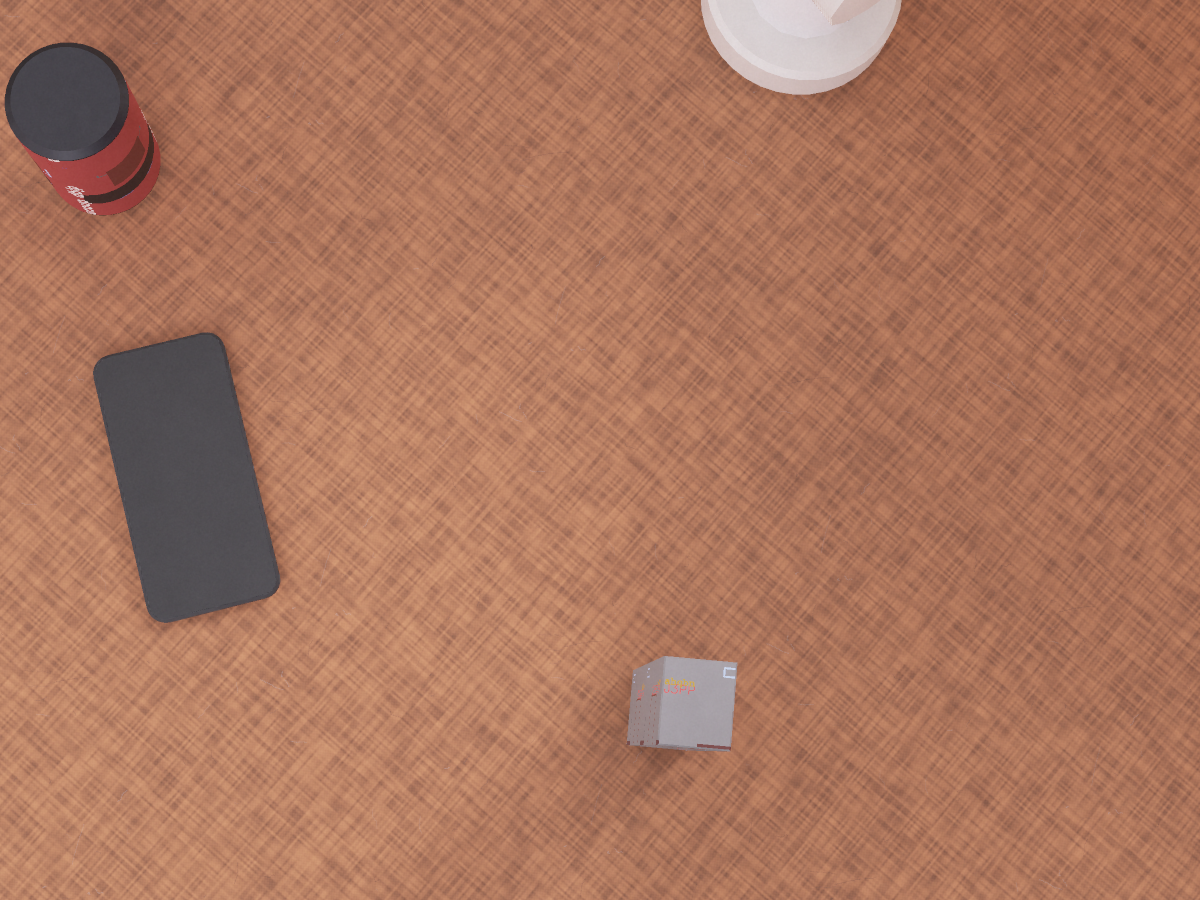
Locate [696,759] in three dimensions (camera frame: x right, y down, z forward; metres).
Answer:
(0.056, 0.180, 1.180)

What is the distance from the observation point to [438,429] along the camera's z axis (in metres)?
1.198

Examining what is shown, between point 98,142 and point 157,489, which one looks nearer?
point 98,142

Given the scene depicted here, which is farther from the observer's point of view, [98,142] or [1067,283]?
[1067,283]

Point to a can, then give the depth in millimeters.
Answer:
(83,128), 1086 millimeters

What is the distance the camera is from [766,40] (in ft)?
3.966

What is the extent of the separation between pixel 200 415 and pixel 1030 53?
0.552 m

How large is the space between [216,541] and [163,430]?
7.2 centimetres

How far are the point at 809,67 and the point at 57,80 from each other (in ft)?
1.423

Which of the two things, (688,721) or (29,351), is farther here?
(29,351)

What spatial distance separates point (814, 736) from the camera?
118.6 centimetres

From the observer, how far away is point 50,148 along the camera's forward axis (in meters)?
1.083

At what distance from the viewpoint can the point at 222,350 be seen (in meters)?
1.188

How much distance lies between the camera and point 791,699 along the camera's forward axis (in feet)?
3.898

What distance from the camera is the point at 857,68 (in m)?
1.219

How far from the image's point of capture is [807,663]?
119.2cm

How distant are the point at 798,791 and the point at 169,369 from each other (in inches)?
17.39

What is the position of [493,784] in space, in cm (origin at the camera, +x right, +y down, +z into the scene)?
(-6.1, 19.3, 117.0)
